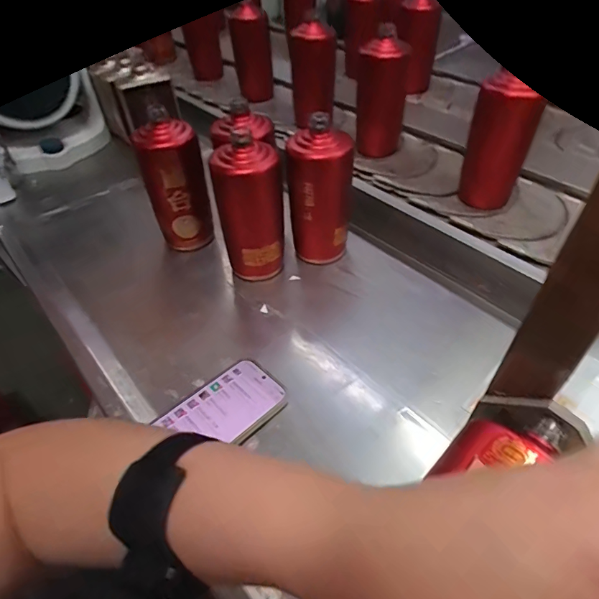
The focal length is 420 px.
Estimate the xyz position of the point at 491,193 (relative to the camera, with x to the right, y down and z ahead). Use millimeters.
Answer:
(277, -153, 612)

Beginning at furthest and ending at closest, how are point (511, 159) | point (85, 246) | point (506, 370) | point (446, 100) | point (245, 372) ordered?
point (446, 100) → point (85, 246) → point (511, 159) → point (245, 372) → point (506, 370)

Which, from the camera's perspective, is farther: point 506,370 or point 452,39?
point 452,39

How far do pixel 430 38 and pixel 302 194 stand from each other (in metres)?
0.598

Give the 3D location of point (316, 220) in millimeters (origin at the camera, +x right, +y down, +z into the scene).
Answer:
(22, -103, 558)

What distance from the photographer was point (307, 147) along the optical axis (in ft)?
1.667

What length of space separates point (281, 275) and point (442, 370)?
25.5 centimetres

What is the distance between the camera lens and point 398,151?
30.39 inches

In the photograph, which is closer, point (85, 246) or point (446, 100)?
point (85, 246)

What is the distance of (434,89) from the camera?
0.955m

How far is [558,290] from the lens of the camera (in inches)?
9.98

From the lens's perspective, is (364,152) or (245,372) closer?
(245,372)

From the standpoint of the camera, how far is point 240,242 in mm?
566

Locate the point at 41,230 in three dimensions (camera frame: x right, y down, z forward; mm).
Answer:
(-424, -114, 697)

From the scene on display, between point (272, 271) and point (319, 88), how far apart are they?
0.435m

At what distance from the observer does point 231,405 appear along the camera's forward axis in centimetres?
43.5

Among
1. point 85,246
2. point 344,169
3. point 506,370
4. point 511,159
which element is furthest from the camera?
point 85,246

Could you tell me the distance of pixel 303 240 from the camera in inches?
23.02

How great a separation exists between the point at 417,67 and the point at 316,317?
651 mm

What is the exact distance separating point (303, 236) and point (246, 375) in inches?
8.54

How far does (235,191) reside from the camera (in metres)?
0.500

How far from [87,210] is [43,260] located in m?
0.111

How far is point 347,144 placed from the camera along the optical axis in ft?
1.701
